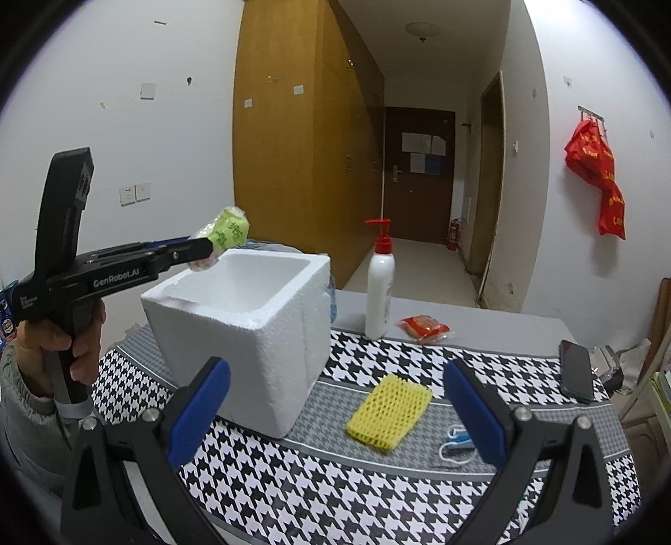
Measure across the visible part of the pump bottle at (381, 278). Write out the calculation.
Actual size ≈ 4.0 cm
Endpoints: (367, 278), (393, 279)
Size in pixels = √((393 - 367)² + (279 - 278)²) = 26 px
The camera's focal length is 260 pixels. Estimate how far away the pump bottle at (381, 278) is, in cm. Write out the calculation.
Distance from the camera = focal length · actual size / size in pixels = 260 · 4.0 / 26 = 40.0 cm
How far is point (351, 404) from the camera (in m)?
0.31
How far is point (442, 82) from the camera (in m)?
2.62
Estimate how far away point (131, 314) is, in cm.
95.7
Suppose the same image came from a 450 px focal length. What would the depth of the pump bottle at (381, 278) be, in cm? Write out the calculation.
Distance from the camera = focal length · actual size / size in pixels = 450 · 4.0 / 26 = 69.2 cm
